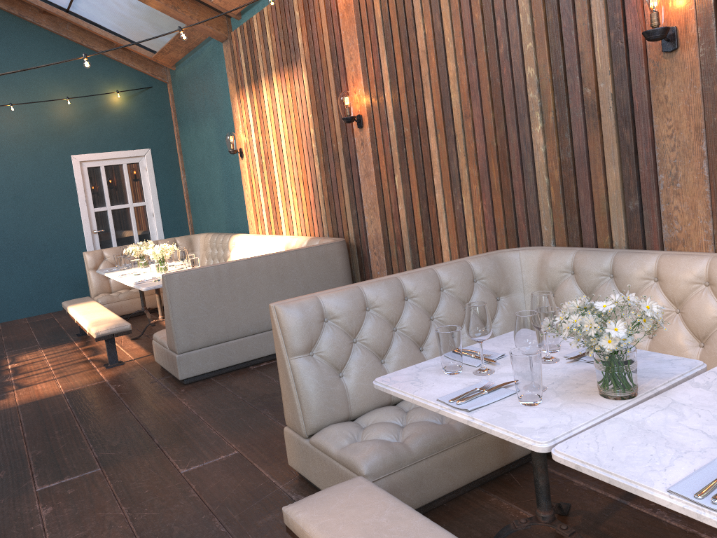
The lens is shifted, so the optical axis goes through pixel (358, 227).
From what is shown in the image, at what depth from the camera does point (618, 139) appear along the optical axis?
3211mm

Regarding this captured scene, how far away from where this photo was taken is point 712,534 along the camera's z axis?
2.18 meters

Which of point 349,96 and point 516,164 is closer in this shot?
point 516,164

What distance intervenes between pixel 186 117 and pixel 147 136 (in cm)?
76

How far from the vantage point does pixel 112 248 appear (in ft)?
26.9

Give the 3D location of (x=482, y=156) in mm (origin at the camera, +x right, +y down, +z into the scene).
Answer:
(810, -460, 4039)

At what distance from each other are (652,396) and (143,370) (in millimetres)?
4414

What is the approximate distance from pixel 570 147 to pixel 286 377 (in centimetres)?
198

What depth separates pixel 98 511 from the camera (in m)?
2.91

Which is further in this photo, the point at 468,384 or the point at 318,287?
the point at 318,287

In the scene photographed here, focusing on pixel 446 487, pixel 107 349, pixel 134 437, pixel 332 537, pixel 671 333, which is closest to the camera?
pixel 332 537

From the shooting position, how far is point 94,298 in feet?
25.6

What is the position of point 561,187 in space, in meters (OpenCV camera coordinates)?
(1.17, -0.23, 3.55)

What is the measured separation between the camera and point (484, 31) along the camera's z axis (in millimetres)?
3876

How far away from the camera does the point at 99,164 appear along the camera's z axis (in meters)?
9.27

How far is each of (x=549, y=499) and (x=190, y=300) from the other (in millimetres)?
3215

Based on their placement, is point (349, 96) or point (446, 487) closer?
point (446, 487)

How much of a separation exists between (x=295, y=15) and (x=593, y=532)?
4.98 meters

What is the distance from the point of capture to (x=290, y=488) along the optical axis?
9.48 ft

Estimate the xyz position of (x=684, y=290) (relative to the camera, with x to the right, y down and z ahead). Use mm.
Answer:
(1454, 282, 2763)

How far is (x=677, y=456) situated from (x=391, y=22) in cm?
384

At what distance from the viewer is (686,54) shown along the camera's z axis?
2.84 metres

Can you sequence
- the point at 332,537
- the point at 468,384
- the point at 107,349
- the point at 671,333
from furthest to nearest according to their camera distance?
1. the point at 107,349
2. the point at 671,333
3. the point at 468,384
4. the point at 332,537
